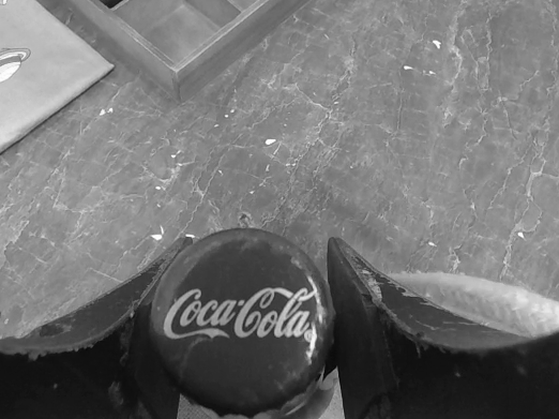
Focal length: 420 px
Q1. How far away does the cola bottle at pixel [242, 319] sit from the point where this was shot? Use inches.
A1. It's about 3.4in away.

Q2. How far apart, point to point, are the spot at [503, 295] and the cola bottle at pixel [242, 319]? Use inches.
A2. approx 11.9in

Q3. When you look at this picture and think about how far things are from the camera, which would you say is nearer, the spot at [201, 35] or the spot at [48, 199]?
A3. Should be the spot at [48, 199].

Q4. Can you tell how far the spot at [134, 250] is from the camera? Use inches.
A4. The camera is 12.8in from the spot at [134, 250].

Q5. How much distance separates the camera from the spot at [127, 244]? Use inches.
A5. Its depth is about 12.9in.

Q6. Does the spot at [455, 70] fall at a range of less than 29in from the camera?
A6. yes

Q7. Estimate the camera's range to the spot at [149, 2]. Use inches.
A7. It's 14.6in away.

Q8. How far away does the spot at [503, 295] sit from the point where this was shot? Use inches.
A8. Close to 12.9in.

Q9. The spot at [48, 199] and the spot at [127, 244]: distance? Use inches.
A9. The distance is about 3.1in.

